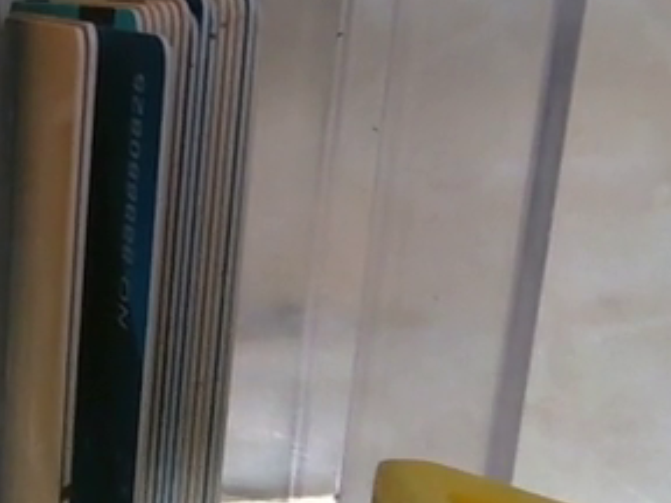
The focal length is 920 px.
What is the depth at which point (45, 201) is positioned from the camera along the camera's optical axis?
0.099m

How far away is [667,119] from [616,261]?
25 mm

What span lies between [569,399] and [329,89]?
0.068 meters

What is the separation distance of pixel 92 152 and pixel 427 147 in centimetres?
7.7

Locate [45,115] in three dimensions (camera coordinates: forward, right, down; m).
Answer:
(0.097, -0.032, -0.015)

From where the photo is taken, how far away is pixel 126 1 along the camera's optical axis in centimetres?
9.7

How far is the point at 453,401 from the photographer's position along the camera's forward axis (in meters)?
0.171

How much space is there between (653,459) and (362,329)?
0.054 m

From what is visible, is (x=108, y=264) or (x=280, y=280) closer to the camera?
(x=108, y=264)

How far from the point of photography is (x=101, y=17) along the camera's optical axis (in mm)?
94

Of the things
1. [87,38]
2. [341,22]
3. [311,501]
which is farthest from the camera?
[311,501]

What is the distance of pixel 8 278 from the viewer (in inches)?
4.25

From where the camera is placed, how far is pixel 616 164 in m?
0.161

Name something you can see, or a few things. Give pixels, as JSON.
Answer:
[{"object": "clear plastic stand", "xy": [443, 182]}]

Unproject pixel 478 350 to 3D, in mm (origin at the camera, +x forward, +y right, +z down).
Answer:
(169, 24, 17)

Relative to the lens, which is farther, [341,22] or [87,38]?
[341,22]

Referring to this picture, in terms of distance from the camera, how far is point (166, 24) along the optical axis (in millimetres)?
93

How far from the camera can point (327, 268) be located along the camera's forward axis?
166 millimetres
